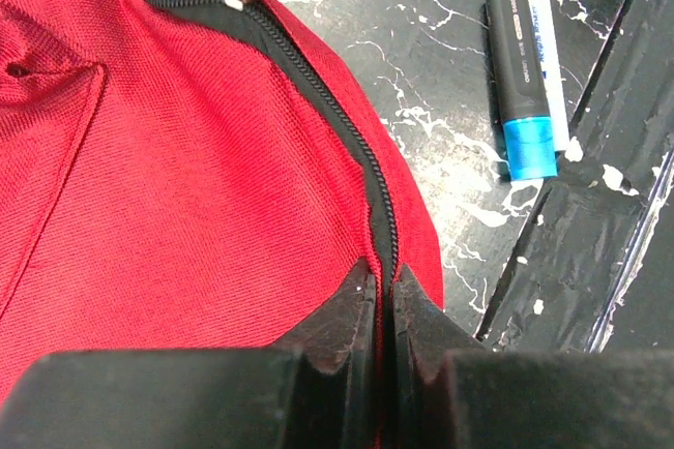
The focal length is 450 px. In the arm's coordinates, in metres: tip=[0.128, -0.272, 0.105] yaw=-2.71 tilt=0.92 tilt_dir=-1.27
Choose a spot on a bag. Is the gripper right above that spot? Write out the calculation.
Bag: pixel (187, 182)
Going straight down, the gripper lands at: (356, 255)
Offset right in the picture ~ -0.070 m
Offset up in the picture ~ 0.031 m
Picture right, in the arm's axes = (cos(yaw), sin(yaw)) = (cos(-2.71), sin(-2.71)) = (-0.908, -0.418)
Picture up, in the arm's axes = (-sin(yaw), cos(yaw)) = (0.418, -0.908)
Move = offset right * picture right + offset up * picture up = -0.070 * (-0.908, -0.418) + 0.031 * (0.418, -0.908) = (0.077, 0.001) m
Goal = tip + move = (0.128, -0.272) + (0.077, 0.001) = (0.205, -0.271) m
Length of the move = sqrt(0.077**2 + 0.001**2) = 0.077 m
Lined up (within 0.02 m)? 0.077 >= 0.02, so no
